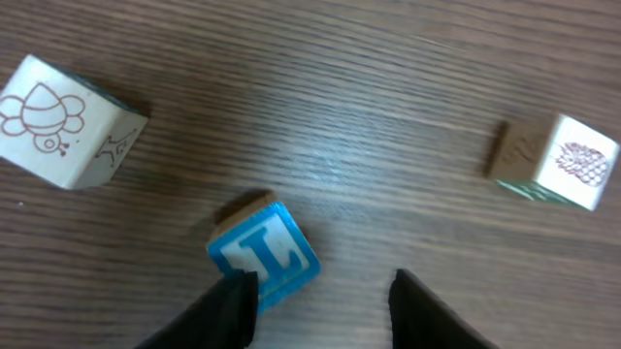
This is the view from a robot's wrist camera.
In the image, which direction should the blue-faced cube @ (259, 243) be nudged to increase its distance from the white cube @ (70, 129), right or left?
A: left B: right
B
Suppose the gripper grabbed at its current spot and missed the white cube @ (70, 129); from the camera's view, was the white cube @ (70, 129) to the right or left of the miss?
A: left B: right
A
